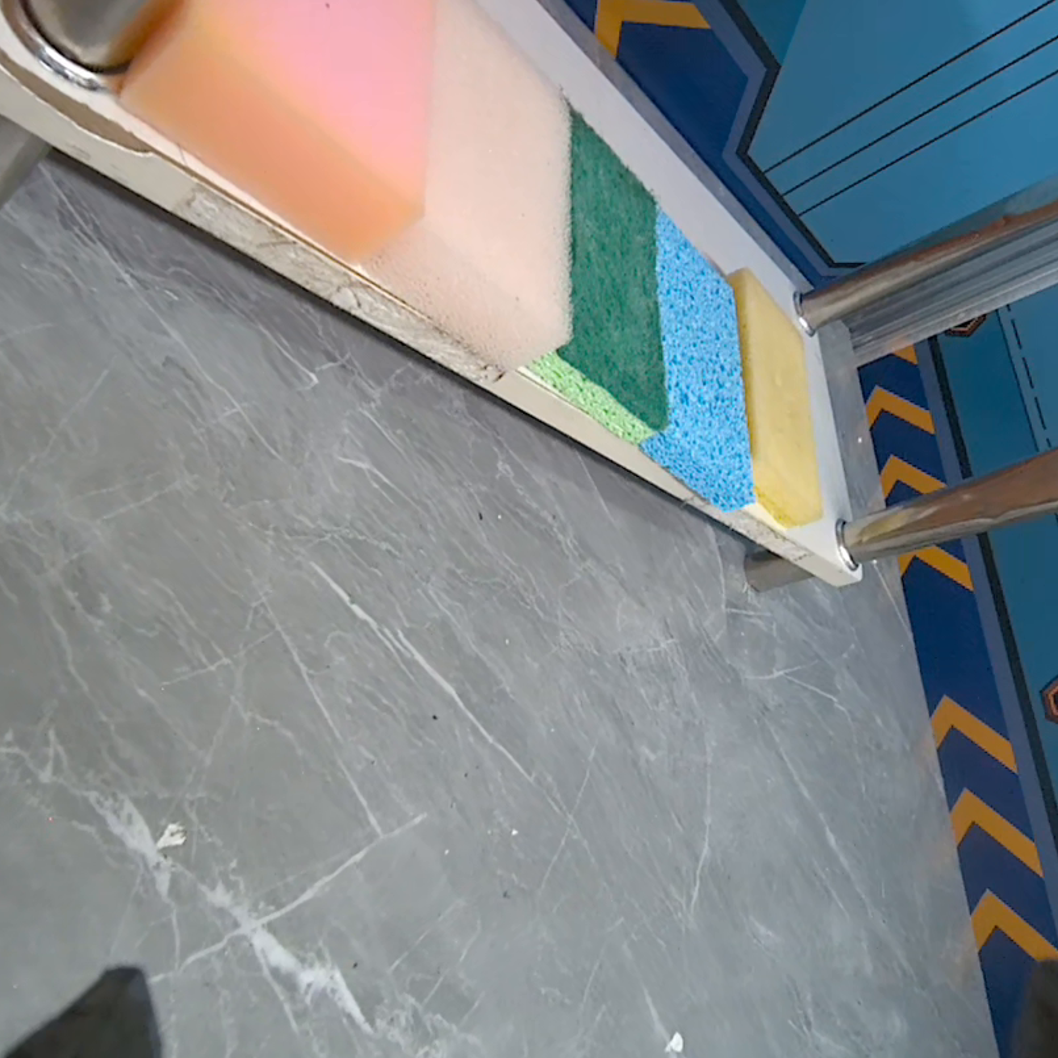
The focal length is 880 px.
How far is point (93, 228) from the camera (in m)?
0.268
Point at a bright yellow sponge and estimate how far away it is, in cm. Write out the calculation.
Pixel: (769, 337)
Edges: (766, 285), (793, 527)
Span in the image = sqrt((793 - 766)^2 + (527 - 285)^2) = 244 px
Physical span ≈ 12.6 cm
Depth = focal length * physical span / span in the image = 880 * 12.6 / 244 = 45.4 cm
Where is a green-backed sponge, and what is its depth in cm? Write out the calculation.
Pixel: (611, 369)
Edges: (582, 121), (603, 425)
Span in the image = sqrt((603 - 582)^2 + (425 - 121)^2) = 305 px
Physical span ≈ 12.1 cm
Depth = focal length * physical span / span in the image = 880 * 12.1 / 305 = 34.9 cm
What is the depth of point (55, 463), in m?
0.239
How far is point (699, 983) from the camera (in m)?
0.407
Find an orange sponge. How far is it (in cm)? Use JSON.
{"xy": [277, 74], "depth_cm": 21.3}
